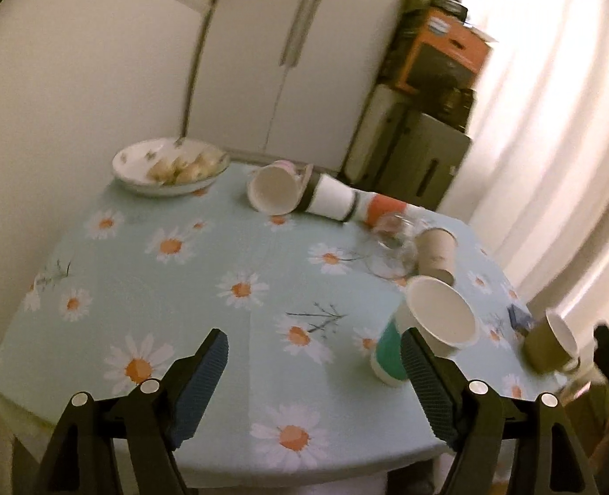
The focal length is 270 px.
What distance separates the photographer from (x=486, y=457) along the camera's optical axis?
0.127 feet

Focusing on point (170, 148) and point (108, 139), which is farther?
point (108, 139)

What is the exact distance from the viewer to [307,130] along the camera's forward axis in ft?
5.050

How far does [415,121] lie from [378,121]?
33.3 centimetres

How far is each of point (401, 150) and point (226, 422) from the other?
50.61 inches

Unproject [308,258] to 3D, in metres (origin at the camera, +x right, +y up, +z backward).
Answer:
(0.005, -0.013, -0.344)

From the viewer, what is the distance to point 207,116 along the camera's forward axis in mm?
1411

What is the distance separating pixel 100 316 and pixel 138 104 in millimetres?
961

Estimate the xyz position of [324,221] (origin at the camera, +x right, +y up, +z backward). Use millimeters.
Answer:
(31, 40, -424)

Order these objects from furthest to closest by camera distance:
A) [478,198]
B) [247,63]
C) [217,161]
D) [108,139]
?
[247,63]
[478,198]
[108,139]
[217,161]

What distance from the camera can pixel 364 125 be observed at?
58.70 inches

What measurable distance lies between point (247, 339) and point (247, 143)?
5.037 ft

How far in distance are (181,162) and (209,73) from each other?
1254mm

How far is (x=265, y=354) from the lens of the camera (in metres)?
0.223

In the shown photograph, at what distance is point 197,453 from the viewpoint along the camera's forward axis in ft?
0.454

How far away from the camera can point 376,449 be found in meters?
0.171

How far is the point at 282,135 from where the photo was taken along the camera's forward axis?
1542mm

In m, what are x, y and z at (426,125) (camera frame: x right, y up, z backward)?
(0.539, 0.557, -1.043)

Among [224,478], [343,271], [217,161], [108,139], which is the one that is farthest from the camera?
[108,139]

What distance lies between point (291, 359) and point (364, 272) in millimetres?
170

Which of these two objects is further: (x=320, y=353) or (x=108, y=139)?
(x=108, y=139)

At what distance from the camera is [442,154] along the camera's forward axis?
3.721ft

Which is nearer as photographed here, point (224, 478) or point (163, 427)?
point (163, 427)
